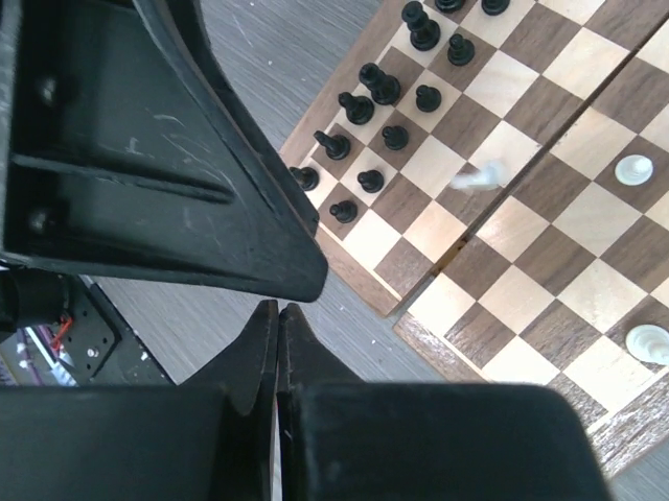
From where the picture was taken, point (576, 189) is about 268 millimeters away.
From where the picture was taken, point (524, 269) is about 278 millimeters away.
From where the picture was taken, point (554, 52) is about 271 millimeters away.
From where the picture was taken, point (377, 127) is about 313 millimeters away.
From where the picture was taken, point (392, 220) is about 309 millimeters away.
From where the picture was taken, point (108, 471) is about 29 millimeters away.
